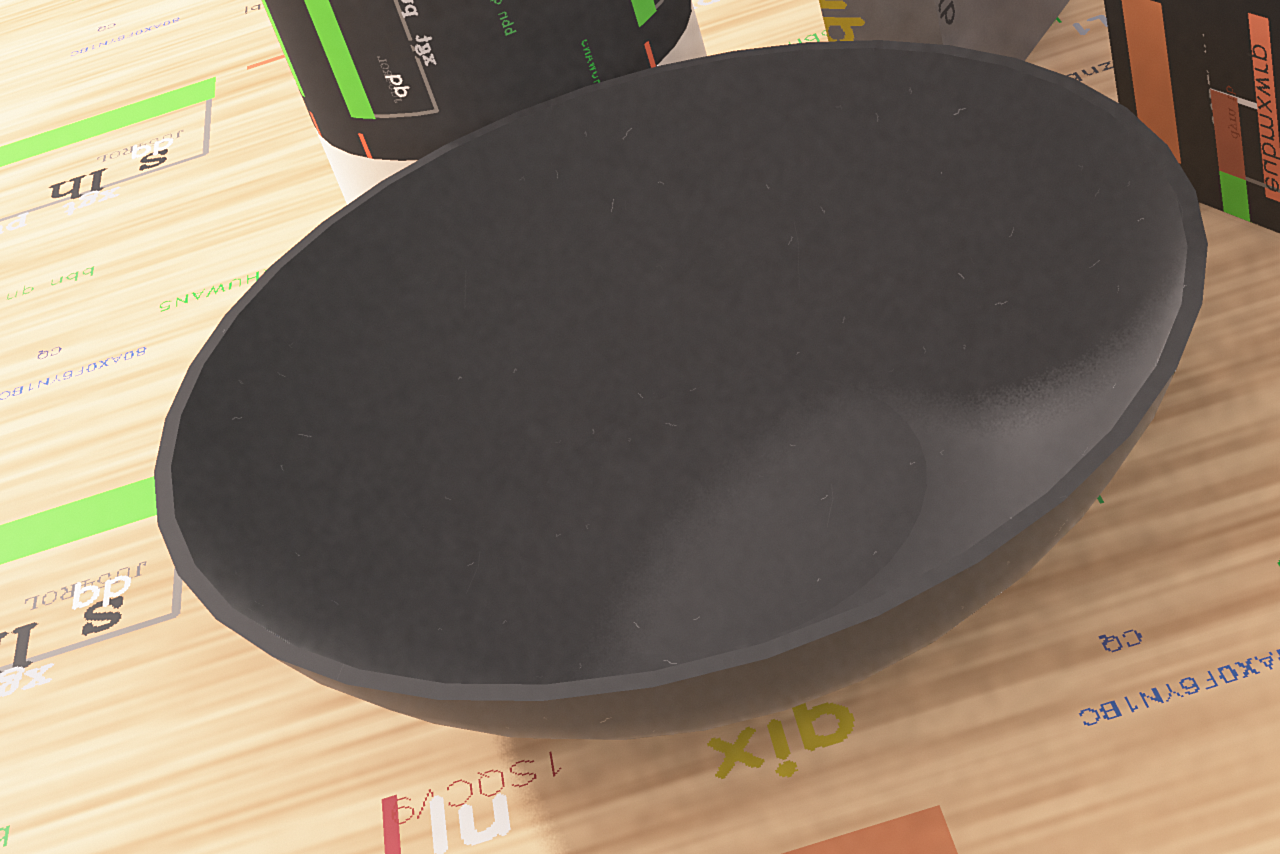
Looking at this photo, is the bowl near 686,388 farther from the camera than the spot at pixel 1136,274?
A. Yes
B. No
=> A. Yes
What distance is the spot at pixel 482,717 from the camera at?
A. 0.271 m
B. 0.559 m
=> A. 0.271 m
What's the camera depth reading for the spot at pixel 876,408?
A. 2.151 m
B. 0.361 m
C. 0.655 m
D. 1.187 m
=> B. 0.361 m
Let me know the depth of the spot at pixel 599,629.
A. 0.334 m
B. 0.177 m
=> A. 0.334 m
If I'm looking through this camera, how far away is the spot at pixel 384,190?
A. 0.387 m
B. 0.841 m
=> A. 0.387 m
depth of the spot at pixel 252,366
A. 0.567 m
B. 0.147 m
C. 0.230 m
D. 0.361 m
=> D. 0.361 m
Please tell me the depth of the spot at pixel 492,639 as seen from the camera.
A. 0.338 m
B. 0.683 m
C. 2.797 m
D. 1.382 m
=> A. 0.338 m
